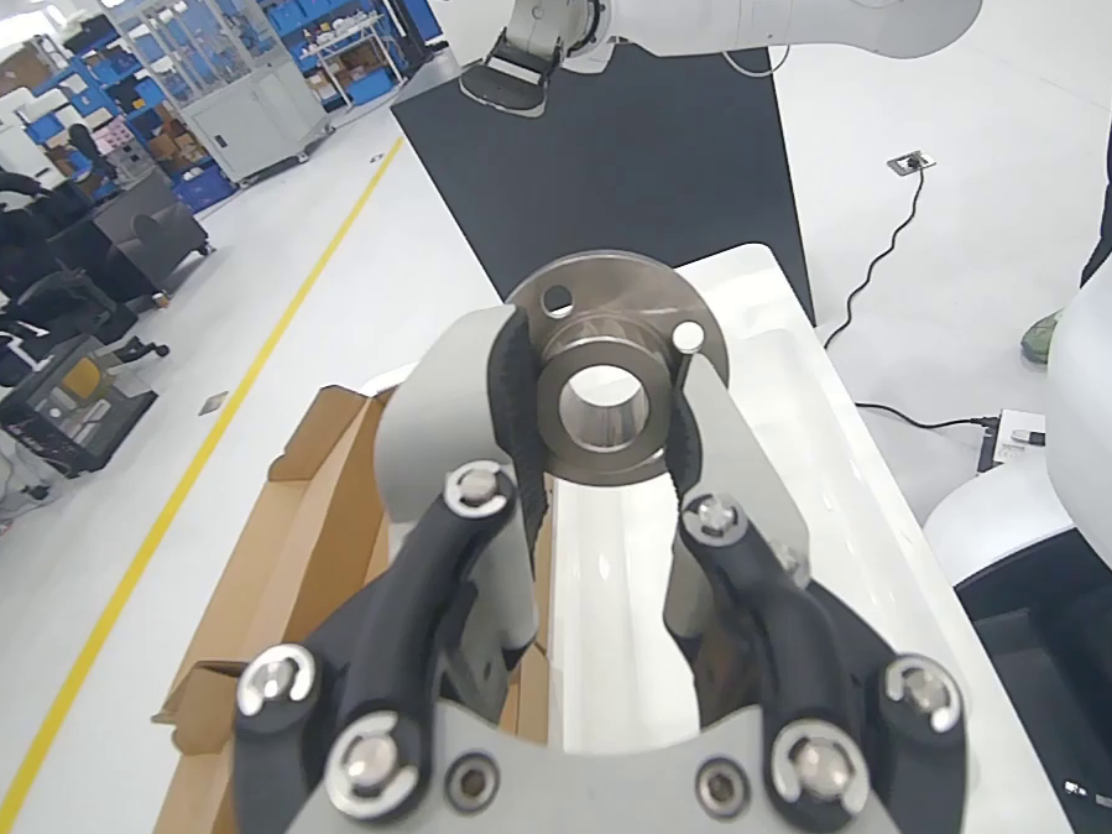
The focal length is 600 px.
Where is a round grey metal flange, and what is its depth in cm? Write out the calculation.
Location: (607, 311)
Edges: (602, 251), (652, 477)
Size in pixels = √((652 − 602)² + (477 − 251)²) = 231 px
True size ≈ 5.2 cm
Depth = focal length × true size / size in pixels = 600 × 5.2 / 231 = 13.5 cm
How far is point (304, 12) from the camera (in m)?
4.996
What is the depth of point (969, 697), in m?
0.334
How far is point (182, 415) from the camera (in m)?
2.568
